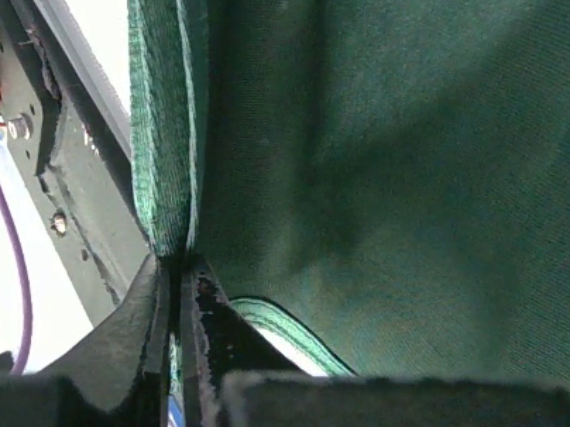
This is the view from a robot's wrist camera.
| true distance pixel (455, 96) to pixel (20, 75) | 22.7 centimeters |
| camera-to-pixel (567, 11) distance | 9.1 centimeters |
| depth at pixel (455, 96) | 10.9 centimeters |
| pixel (147, 124) depth estimate | 12.4 centimeters |
| pixel (376, 54) camera distance | 11.8 centimeters |
| spatial distance pixel (147, 124) to pixel (567, 11) | 7.6 centimeters |
| pixel (476, 267) distance from lens | 11.9 centimeters |
